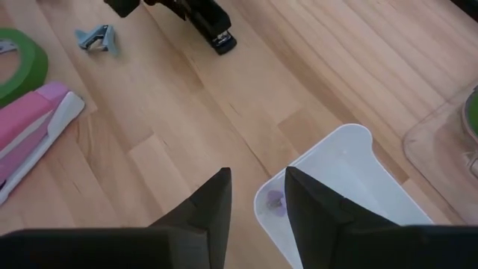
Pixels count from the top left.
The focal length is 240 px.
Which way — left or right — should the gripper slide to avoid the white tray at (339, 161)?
left
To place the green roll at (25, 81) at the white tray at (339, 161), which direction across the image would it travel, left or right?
right
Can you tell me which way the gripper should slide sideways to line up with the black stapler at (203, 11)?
left
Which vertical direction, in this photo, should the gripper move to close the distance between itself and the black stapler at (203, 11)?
up
